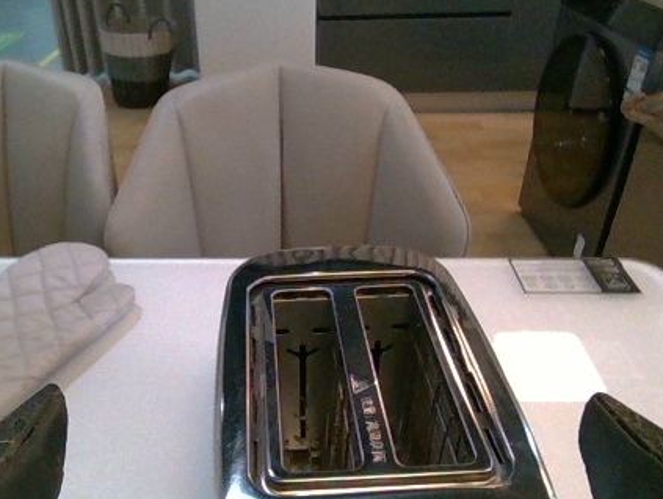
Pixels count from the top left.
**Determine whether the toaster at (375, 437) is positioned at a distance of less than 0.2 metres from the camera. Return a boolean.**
False

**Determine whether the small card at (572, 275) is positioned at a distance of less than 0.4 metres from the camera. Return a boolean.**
False

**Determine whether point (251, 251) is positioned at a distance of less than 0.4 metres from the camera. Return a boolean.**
False

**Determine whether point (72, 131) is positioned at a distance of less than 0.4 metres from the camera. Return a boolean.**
False

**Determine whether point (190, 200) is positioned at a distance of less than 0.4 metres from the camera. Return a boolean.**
False

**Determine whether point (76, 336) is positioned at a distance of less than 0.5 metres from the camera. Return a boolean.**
False

